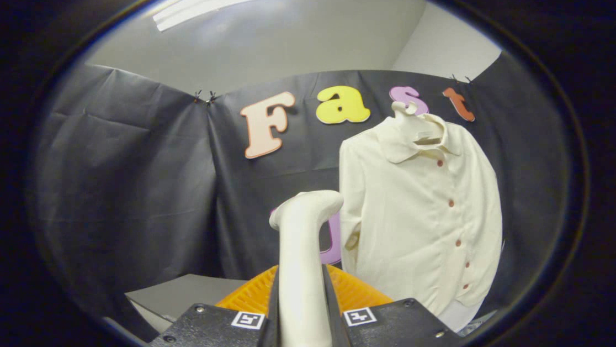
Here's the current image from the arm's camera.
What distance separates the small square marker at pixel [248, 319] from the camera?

~5.2 cm.

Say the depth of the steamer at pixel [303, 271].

~10.0 cm.

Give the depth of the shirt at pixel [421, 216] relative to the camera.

~28.9 cm.

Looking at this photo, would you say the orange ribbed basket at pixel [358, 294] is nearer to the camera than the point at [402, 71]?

Yes.

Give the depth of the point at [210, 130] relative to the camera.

~77.9 cm.

